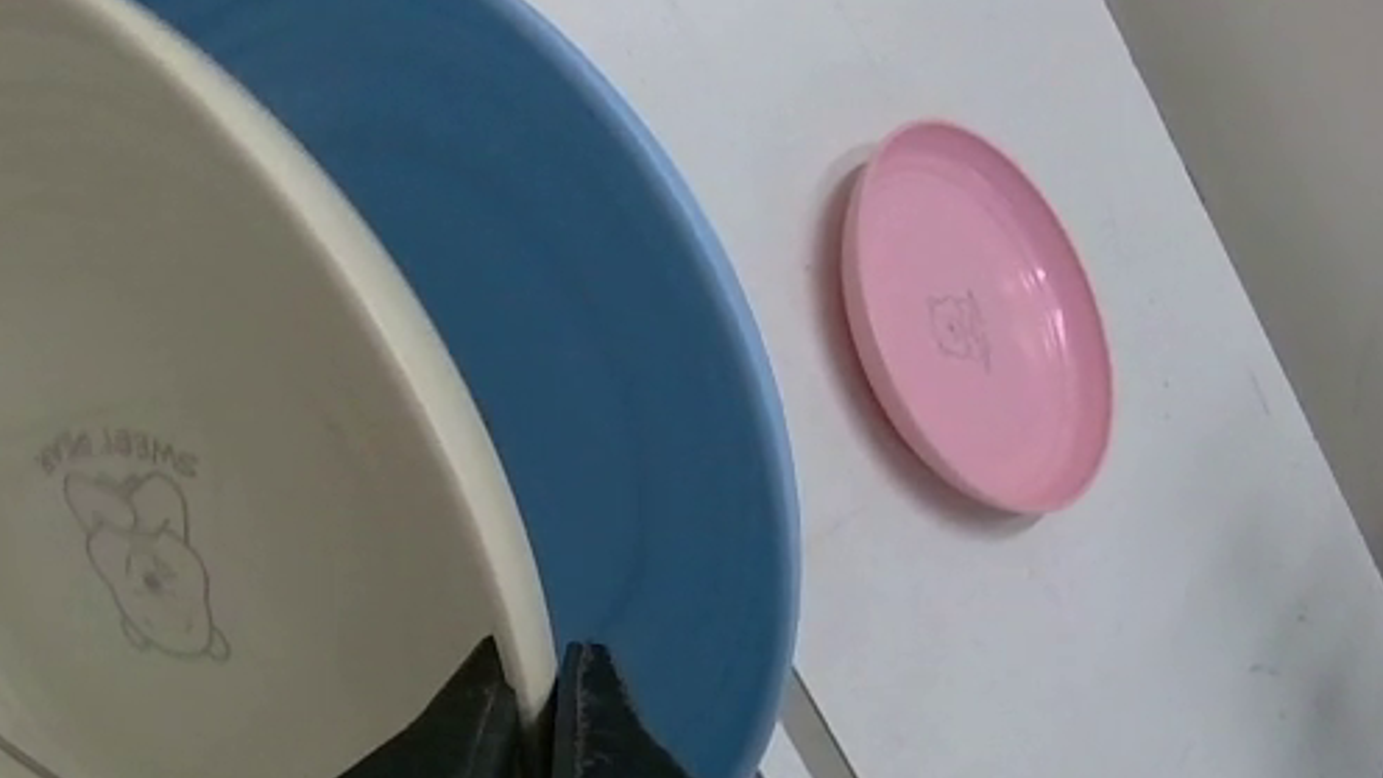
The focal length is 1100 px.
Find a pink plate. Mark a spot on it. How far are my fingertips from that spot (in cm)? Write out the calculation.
Where the fingertips would meet: at (544, 666), depth ≈ 14.9 cm
Pink plate: at (980, 338), depth ≈ 56.0 cm
Ahead = object depth - fingertip depth = 56.0 - 14.9 = 41.1 cm
Right of the fingertips ≈ 20.9 cm
Down from the fingertips ≈ -12.2 cm
Total distance = sqrt(ahead^2 + right^2 + down^2) = sqrt(41.1^2 + 20.9^2 + (-12.2)^2) = 47.7 cm
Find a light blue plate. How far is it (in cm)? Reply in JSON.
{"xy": [559, 252], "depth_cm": 16.6}
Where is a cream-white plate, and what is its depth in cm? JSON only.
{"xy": [43, 288], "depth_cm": 17.3}
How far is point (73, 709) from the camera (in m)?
0.208
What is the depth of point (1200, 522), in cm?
65.9
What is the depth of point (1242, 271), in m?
0.861
